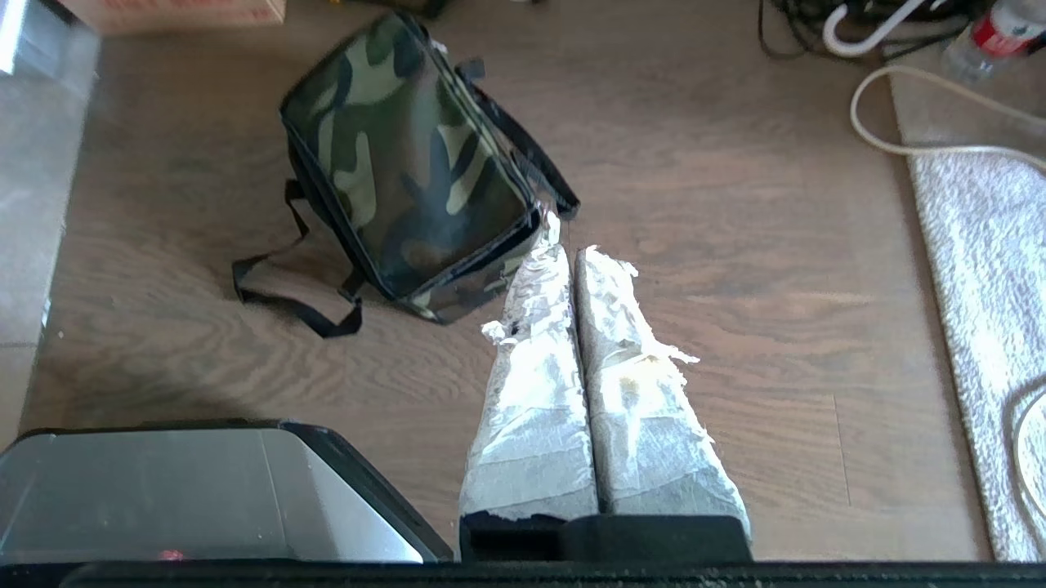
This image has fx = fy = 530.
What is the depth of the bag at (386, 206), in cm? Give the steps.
Real size ≈ 32.8 cm
Opposite edges: (283, 103), (483, 303)
Size in pixels = sqrt((483 - 283)^2 + (303 - 103)^2) = 283 px
Depth = focal length * real size / size in pixels = 530 * 32.8 / 283 = 61.4 cm
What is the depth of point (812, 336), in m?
0.663
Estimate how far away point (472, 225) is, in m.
0.548
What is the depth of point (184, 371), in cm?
70.4
